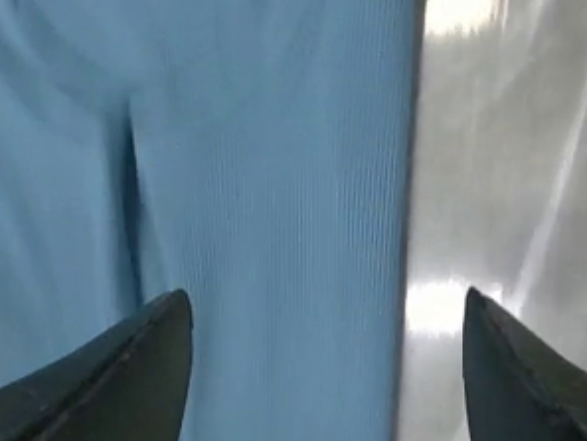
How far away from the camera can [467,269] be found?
249 millimetres

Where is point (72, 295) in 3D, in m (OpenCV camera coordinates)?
(-0.090, 0.031, 0.326)

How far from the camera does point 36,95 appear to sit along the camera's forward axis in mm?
309

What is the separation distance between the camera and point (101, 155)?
30.2 cm

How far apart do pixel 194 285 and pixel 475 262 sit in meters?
0.109

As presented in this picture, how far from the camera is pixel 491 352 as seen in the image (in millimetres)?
112

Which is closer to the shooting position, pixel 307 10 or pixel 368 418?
pixel 307 10

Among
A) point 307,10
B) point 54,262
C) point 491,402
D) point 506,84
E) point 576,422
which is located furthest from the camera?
point 54,262

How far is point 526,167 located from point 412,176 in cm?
3.7

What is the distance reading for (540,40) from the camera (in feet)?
0.730

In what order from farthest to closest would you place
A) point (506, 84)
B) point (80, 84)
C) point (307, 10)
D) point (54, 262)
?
point (54, 262), point (80, 84), point (307, 10), point (506, 84)

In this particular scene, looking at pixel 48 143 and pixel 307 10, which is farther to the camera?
pixel 48 143

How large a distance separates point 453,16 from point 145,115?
0.120 m

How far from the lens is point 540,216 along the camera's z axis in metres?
0.234

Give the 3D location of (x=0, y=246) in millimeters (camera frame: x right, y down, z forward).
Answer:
(-123, 11, 336)

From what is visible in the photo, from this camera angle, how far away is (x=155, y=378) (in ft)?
0.399

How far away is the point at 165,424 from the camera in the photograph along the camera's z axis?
0.128 m

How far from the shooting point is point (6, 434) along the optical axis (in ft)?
0.272

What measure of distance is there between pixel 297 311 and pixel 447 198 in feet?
0.232

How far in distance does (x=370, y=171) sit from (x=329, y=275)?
0.041 m

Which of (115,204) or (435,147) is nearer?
(435,147)

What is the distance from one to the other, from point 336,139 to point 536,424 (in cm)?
18.1

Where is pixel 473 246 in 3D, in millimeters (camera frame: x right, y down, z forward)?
(58, 8, 246)
